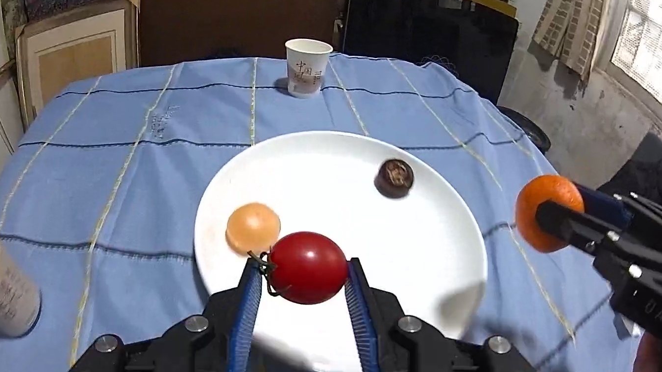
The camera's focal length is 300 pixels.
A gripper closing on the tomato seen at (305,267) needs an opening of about 3.0 centimeters.
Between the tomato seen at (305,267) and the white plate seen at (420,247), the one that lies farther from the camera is the white plate.
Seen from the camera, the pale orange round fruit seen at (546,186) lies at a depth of 13.2 centimeters.
